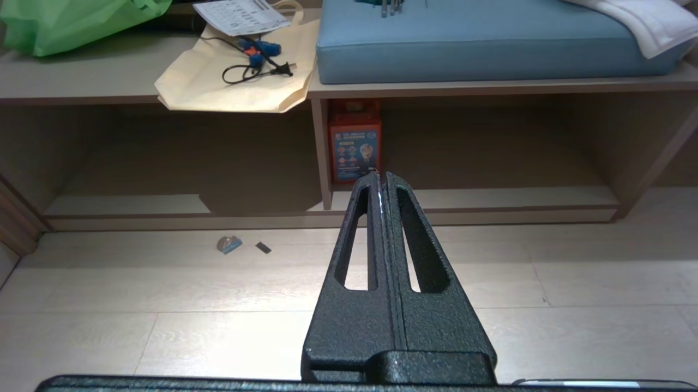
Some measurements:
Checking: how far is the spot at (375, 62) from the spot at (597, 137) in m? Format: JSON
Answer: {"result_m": 0.753}
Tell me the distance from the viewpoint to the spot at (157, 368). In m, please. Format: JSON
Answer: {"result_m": 0.729}
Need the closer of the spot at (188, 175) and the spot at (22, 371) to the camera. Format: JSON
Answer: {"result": "spot at (22, 371)"}
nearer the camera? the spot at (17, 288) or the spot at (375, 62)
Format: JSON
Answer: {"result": "spot at (375, 62)"}
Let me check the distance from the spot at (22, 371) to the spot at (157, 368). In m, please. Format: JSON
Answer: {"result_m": 0.294}
